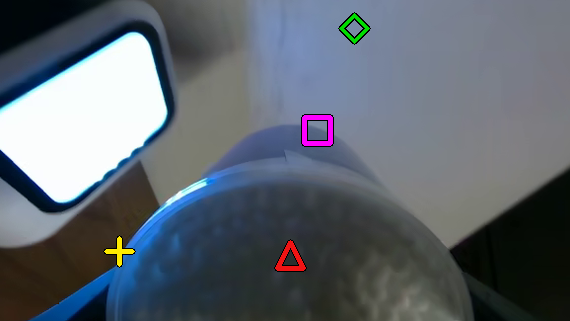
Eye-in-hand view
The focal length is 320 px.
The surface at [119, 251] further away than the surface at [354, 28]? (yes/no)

Yes

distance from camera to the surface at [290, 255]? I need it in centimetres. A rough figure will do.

6

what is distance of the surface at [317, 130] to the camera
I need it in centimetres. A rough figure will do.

25

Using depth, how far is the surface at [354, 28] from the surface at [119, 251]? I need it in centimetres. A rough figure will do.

34

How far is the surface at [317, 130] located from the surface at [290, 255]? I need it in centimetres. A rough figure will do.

19

